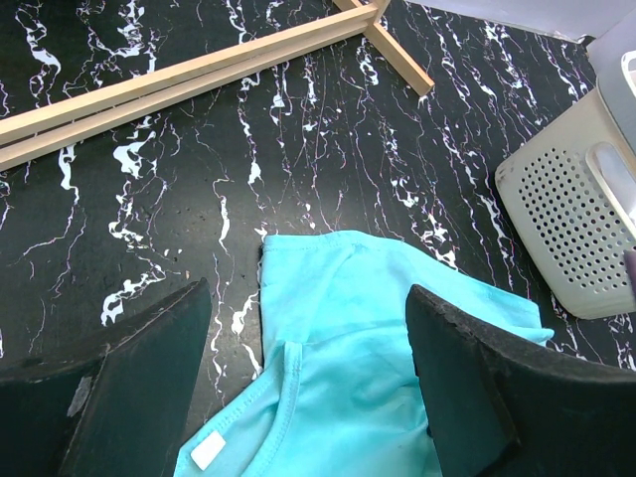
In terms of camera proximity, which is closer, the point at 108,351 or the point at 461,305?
the point at 108,351

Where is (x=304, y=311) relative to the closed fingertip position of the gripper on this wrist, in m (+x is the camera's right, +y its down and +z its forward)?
(-0.004, 0.045, 0.207)

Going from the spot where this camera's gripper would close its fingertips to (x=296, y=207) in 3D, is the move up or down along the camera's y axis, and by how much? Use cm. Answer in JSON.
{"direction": "up", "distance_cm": 5.5}

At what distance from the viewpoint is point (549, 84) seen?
0.70 metres

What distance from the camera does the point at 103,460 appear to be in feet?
0.25

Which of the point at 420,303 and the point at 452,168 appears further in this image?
the point at 452,168

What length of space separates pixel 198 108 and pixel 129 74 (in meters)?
0.08

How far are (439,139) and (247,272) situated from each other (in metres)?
0.34

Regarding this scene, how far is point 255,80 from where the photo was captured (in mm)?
470

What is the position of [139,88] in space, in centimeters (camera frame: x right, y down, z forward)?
(-16.1, -14.3, 36.3)

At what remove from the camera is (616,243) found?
0.40 meters

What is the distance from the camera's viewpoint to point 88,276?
1.072 feet

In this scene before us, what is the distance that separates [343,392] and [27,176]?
1.099 feet

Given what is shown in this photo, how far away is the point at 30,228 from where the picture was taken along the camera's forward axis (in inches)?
12.84

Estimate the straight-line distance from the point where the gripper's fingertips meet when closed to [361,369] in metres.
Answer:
0.21

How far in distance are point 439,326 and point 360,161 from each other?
1.274 ft

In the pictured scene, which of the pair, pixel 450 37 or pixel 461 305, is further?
pixel 450 37

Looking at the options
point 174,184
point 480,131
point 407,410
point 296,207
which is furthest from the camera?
point 480,131

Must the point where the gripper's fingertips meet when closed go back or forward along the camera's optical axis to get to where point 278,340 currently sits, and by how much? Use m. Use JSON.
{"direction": "forward", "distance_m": 0.194}

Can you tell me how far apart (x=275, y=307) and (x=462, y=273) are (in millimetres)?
237

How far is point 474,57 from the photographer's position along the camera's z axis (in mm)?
650

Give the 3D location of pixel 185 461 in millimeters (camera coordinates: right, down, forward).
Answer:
(-95, 167, 292)

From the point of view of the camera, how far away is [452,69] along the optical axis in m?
0.61

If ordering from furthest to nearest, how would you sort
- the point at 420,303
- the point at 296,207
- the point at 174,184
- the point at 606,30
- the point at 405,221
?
the point at 606,30 > the point at 405,221 > the point at 296,207 > the point at 174,184 > the point at 420,303

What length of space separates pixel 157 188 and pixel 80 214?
0.231 ft

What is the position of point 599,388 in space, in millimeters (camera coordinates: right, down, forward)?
(36, 18, 48)

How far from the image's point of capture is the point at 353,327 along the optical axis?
0.37 m
